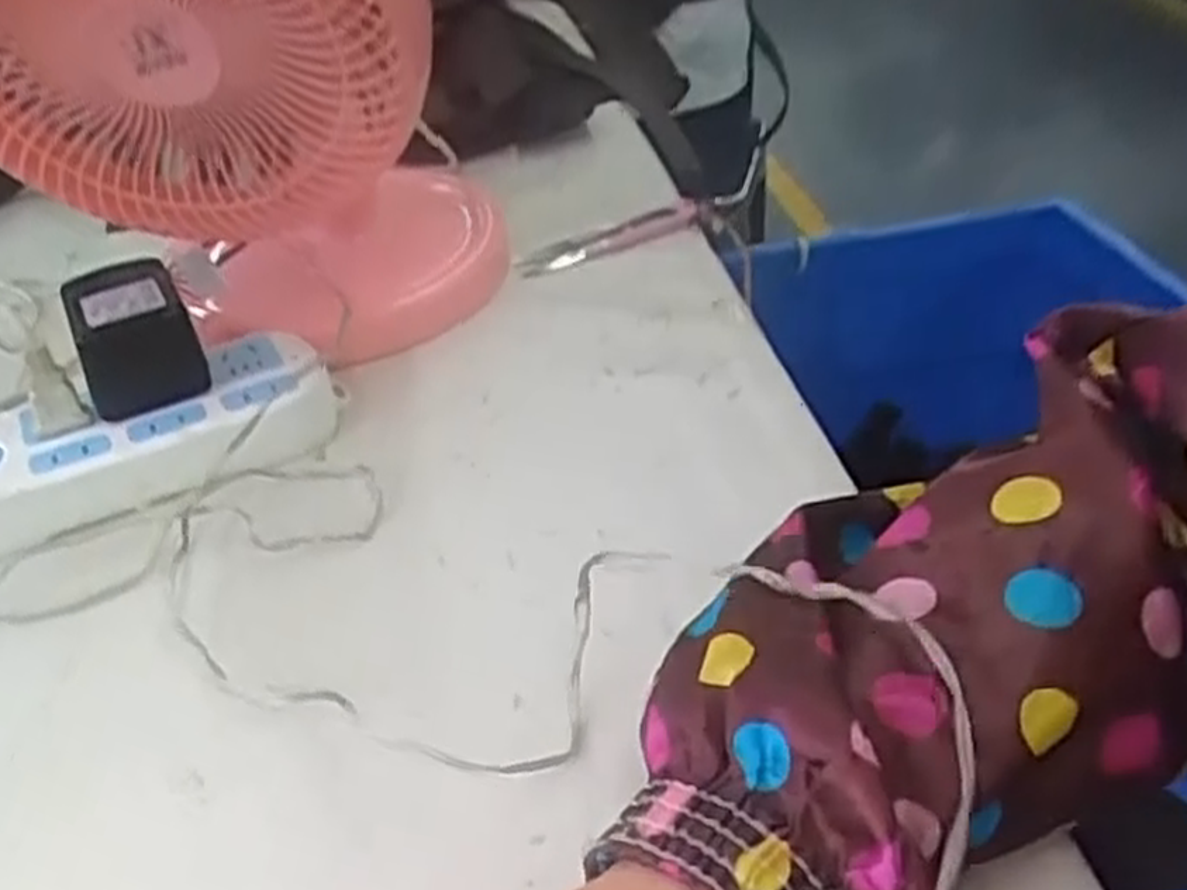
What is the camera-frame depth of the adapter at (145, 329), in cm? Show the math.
Opposite edges: (113, 265), (158, 409)
Physical size across the view ≈ 6.8 cm
Size in pixels = sqrt((158 - 113)^2 + (409 - 265)^2) = 151 px
Focal length ≈ 1120 px
Distance from the camera = focal length * physical size / size in pixels = 1120 * 6.8 / 151 = 50.4 cm
